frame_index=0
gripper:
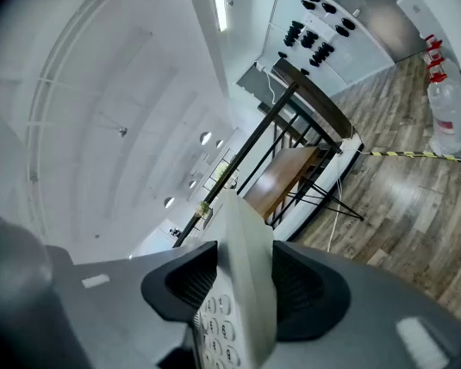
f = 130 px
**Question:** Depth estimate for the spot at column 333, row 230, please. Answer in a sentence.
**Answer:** It's roughly 1.28 m from the lens.

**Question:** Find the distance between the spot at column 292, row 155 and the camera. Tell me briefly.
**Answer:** Estimated at 1.09 m.

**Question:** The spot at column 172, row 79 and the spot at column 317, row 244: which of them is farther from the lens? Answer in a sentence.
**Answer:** That's the spot at column 172, row 79.

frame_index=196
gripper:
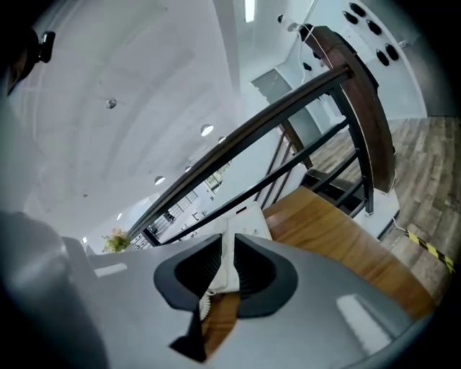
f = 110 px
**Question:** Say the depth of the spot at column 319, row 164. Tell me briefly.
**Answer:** 2.29 m from the camera.

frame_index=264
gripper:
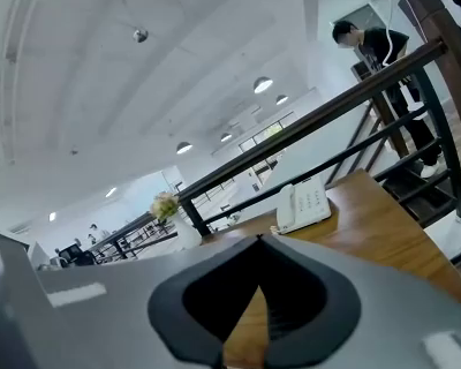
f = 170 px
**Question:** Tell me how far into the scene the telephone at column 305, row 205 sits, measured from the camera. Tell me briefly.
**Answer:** Looks like 0.75 m.

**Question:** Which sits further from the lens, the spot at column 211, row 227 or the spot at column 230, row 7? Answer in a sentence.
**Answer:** It's the spot at column 230, row 7.

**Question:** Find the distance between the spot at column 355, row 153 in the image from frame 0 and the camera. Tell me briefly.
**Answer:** About 1.40 m from the camera.

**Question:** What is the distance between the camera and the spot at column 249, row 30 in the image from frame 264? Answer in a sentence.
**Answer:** That's 4.11 m.

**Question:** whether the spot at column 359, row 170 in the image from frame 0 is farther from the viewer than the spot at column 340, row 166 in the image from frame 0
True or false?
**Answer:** False.

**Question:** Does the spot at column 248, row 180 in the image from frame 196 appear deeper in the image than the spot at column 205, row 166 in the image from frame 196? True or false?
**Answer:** True.

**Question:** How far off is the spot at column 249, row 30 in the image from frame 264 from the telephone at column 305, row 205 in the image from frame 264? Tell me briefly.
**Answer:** Somewhere around 5.88 m.

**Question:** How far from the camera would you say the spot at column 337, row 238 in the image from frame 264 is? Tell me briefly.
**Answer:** Close to 0.51 m.

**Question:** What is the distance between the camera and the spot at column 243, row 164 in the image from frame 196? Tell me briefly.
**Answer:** Approximately 2.23 m.

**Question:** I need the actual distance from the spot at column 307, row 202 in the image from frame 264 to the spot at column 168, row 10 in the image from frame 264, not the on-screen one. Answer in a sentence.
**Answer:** I get 4.68 m.

